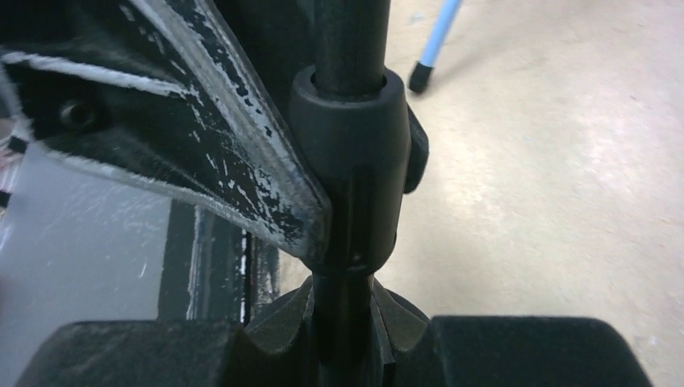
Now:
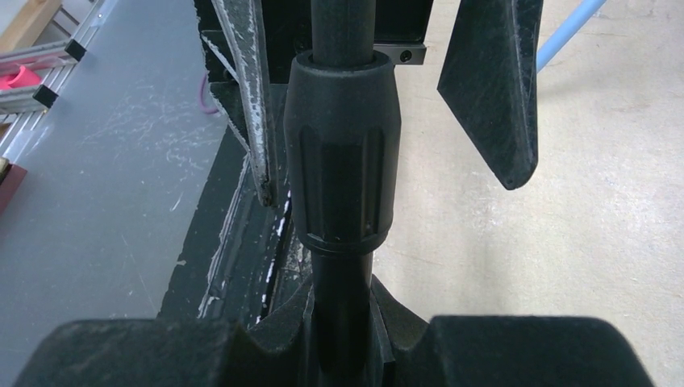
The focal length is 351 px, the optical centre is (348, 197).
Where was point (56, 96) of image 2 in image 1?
[9, 194]
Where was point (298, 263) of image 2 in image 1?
[269, 294]
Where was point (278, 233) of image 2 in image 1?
[242, 272]
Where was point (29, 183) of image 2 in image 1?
[4, 287]
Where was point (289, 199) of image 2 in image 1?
[245, 236]
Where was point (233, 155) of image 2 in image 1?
[185, 207]
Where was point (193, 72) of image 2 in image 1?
hidden
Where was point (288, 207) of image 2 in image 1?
[246, 245]
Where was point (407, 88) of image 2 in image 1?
hidden
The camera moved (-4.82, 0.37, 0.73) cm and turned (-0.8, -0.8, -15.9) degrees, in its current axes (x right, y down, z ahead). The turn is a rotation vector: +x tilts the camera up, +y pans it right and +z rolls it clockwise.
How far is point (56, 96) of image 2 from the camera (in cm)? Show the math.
Match in image 1: (9, 194)
Lens distortion: small
With the camera's turn undone = (9, 194) rotated by (0.8, 0.8, 15.9) degrees = (32, 98)
Shift in x = 32 - 56 = -24 px
Pixels from centre = 32 - 348 = -316 px
Depth = (focal length · move right - pixels from centre · move ahead) / shift = (351 · (-4.82) - (-316) · 0.73) / (-24) = (-1691.82 - (-230.68)) / (-24) = -1461.14 / (-24) = 60.9 cm
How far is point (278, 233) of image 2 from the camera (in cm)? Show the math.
Match in image 1: (242, 272)
Lens distortion: small
With the camera's turn undone = (242, 272) rotated by (0.8, 0.8, 15.9) degrees = (232, 236)
Shift in x = 232 - 278 = -46 px
Pixels from centre = 232 - 348 = -116 px
Depth = (focal length · move right - pixels from centre · move ahead) / shift = (351 · (-4.82) - (-116) · 0.73) / (-46) = (-1691.82 - (-84.68)) / (-46) = -1607.14 / (-46) = 34.9 cm
